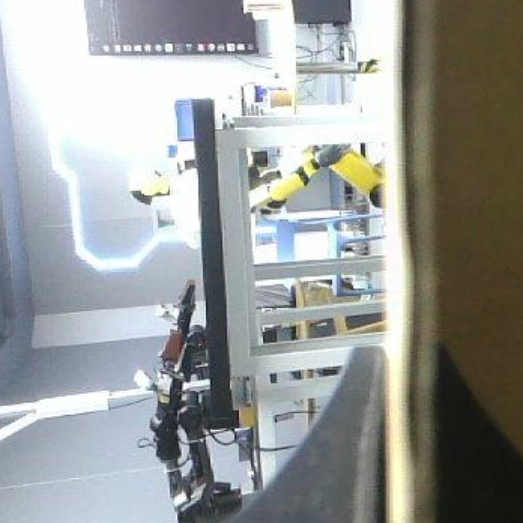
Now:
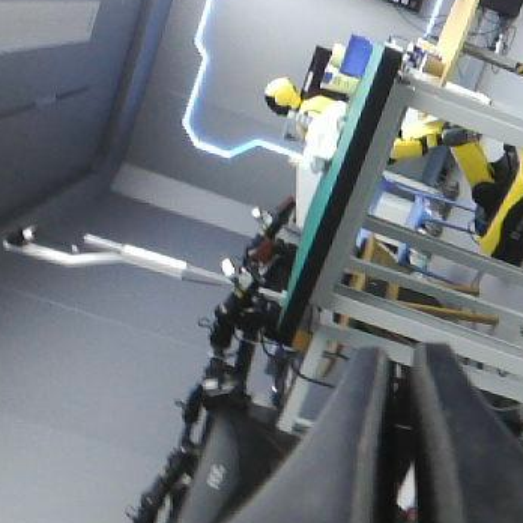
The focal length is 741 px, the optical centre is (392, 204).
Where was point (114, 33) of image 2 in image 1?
out of view
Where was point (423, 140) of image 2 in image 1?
[300, 171]
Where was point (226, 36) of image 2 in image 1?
[82, 151]
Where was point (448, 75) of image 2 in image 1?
[300, 101]
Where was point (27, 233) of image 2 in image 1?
out of view
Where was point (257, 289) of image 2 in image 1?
[182, 386]
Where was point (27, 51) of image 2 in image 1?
out of view
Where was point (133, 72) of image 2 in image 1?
[4, 224]
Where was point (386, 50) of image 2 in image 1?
[197, 105]
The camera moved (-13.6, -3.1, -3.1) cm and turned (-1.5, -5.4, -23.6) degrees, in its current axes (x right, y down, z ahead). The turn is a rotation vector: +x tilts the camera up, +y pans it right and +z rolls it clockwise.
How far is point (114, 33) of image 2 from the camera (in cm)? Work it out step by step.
Match in image 1: out of view, so can't triangulate
Depth by eye ≈ 596.6 cm
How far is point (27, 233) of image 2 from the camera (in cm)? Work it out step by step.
Match in image 1: out of view, so can't triangulate
Depth by eye ≈ 239.1 cm
